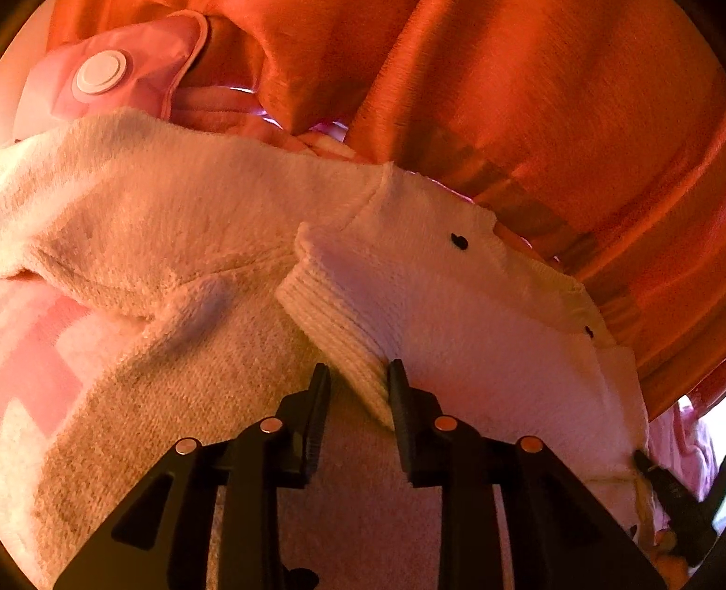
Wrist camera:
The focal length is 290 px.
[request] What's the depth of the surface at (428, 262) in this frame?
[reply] 20.5 centimetres.
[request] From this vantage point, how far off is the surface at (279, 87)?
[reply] 20.3 centimetres.
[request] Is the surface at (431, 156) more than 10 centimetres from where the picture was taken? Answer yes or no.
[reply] Yes.
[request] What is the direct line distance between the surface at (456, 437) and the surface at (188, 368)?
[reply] 9.7 centimetres.
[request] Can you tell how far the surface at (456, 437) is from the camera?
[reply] 7.1 centimetres.
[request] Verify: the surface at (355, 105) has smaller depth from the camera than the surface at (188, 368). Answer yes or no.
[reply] No.
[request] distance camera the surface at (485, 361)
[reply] 16.9 centimetres.
